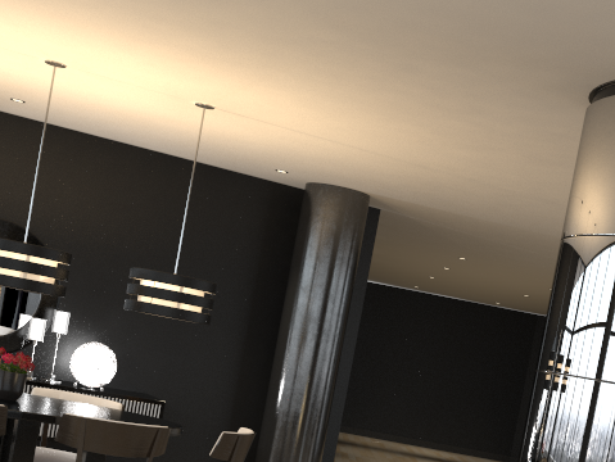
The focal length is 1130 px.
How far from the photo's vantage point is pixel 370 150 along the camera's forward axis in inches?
300

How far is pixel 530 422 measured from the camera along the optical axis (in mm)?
4850

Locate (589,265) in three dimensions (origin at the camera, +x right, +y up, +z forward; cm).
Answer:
(117, -13, 468)

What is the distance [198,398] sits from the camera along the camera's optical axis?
9.67m

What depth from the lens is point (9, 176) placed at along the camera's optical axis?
9195mm

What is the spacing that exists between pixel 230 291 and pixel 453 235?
2555mm

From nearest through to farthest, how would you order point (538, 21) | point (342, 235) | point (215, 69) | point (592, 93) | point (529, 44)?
1. point (538, 21)
2. point (529, 44)
3. point (592, 93)
4. point (215, 69)
5. point (342, 235)

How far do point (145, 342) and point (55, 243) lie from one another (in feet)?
3.47

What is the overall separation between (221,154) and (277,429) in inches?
88.4

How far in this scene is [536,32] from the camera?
4.45 m

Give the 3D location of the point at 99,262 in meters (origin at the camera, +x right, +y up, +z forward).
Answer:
(-1.67, -0.27, 9.42)

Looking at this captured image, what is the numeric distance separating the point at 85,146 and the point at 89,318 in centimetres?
136

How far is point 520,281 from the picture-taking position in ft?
47.9

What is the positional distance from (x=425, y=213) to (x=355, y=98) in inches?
156

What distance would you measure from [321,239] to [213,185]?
1052mm

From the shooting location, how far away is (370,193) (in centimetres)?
951

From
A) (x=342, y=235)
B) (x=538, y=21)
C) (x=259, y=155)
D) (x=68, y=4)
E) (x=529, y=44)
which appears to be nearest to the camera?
(x=538, y=21)

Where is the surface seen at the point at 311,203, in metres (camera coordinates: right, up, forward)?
(0.04, 0.22, 9.54)

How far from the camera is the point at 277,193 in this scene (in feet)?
32.8

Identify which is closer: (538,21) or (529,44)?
(538,21)

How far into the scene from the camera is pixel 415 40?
4.90m

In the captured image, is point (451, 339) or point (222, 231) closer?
point (222, 231)

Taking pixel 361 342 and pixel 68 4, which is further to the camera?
pixel 361 342
